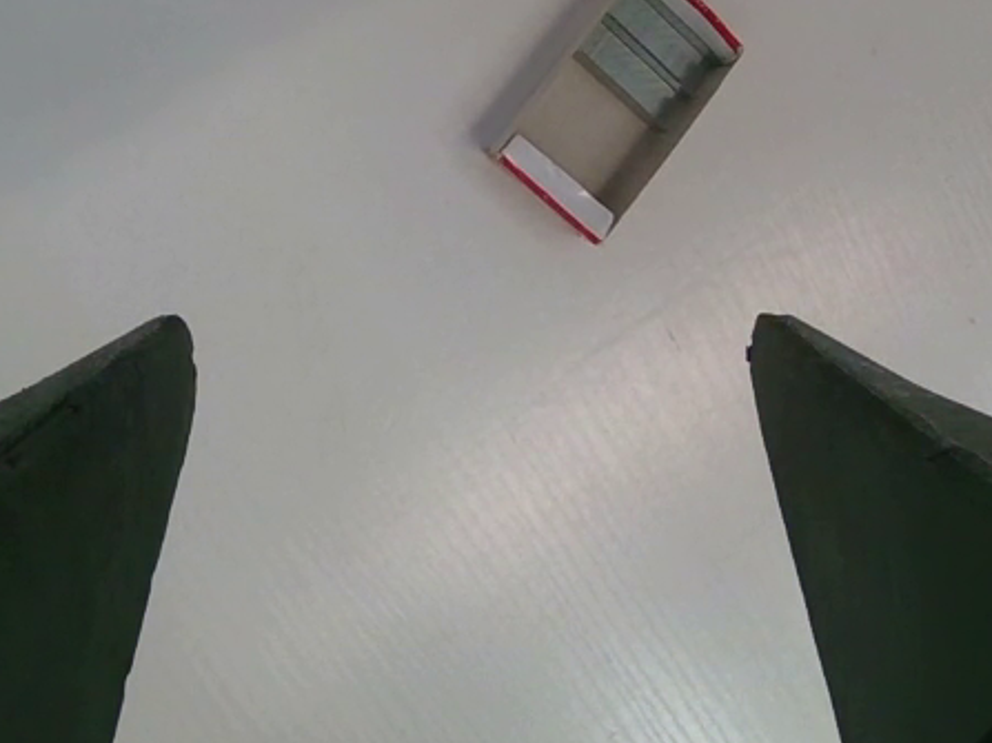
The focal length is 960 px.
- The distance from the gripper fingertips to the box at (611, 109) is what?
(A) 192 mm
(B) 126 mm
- B
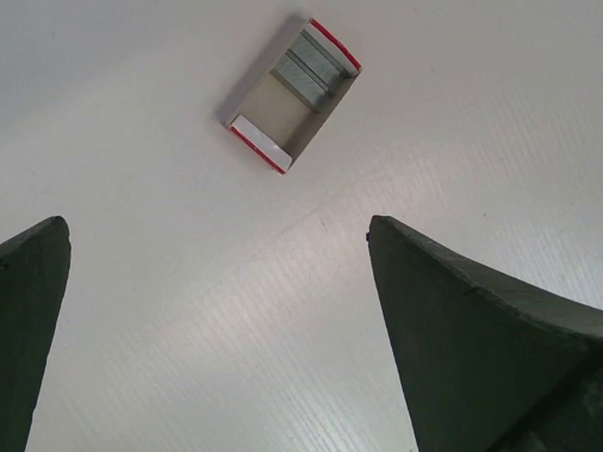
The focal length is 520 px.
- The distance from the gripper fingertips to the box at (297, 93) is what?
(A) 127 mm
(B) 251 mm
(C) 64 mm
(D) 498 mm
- A
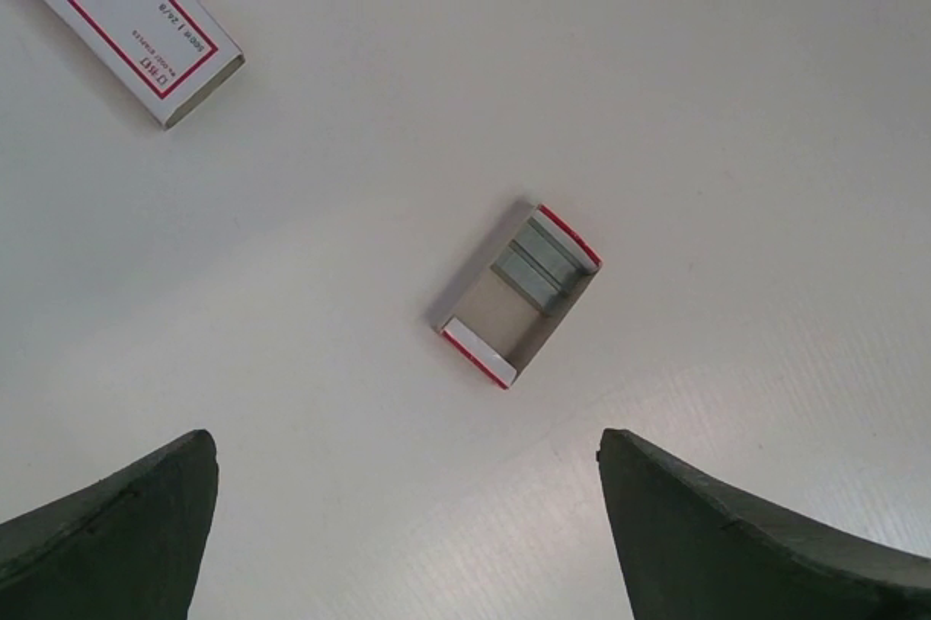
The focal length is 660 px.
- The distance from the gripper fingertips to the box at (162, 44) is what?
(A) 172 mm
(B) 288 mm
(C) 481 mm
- A
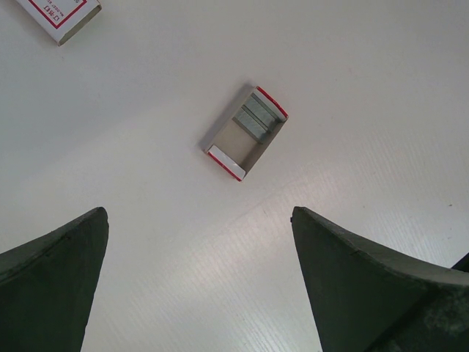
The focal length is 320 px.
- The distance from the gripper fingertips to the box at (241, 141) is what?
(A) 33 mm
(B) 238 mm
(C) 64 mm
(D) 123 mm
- D
